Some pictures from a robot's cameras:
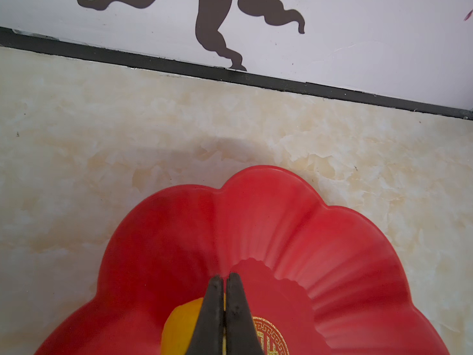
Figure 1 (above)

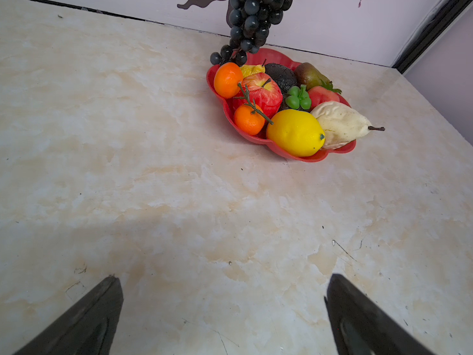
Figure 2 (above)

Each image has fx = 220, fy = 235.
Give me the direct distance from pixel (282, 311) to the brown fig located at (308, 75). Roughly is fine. 34 centimetres
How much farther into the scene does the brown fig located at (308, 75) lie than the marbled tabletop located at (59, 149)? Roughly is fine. 15 centimetres
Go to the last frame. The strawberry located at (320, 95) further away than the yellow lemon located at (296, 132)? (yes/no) yes
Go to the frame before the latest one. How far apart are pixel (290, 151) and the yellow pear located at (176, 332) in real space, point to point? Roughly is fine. 20 centimetres
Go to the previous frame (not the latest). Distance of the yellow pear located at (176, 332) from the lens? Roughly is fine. 11 centimetres
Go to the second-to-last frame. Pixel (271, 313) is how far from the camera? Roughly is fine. 18 centimetres
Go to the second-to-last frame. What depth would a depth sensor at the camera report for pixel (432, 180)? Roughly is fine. 33 centimetres
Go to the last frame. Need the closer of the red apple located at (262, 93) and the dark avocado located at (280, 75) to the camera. the red apple
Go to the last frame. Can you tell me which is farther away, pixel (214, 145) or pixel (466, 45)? pixel (466, 45)
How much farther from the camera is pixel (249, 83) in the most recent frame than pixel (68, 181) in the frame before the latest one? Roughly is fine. 15 centimetres
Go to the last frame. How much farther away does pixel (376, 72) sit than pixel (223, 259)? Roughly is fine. 41 centimetres
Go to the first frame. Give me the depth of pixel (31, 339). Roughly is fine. 12 centimetres
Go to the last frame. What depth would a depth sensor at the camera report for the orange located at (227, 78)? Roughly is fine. 28 centimetres
